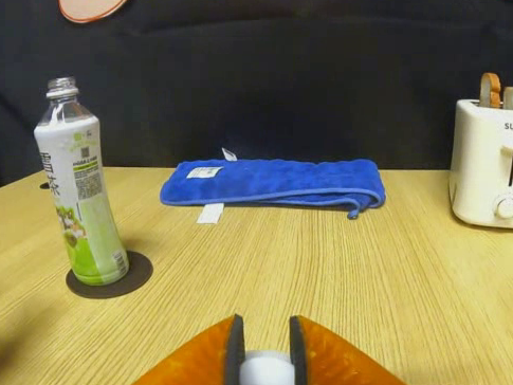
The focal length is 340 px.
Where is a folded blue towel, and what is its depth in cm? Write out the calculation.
Position in the image: (275, 183)
Opposite edges: (168, 179), (383, 190)
Apparent size = √((383 - 168)² + (190 - 179)²) = 215 px
Physical size ≈ 35.1 cm
Distance from the camera = focal length · physical size / apparent size = 340 · 35.1 / 215 = 55.5 cm
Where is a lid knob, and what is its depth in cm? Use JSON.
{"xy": [267, 376], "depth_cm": 10.1}
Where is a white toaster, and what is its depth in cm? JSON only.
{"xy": [500, 162], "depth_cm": 33.8}
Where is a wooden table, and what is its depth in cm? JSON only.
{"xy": [428, 312], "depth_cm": 23.7}
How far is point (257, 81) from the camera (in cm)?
59.1
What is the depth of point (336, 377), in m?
0.09
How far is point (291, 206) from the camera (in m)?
0.49
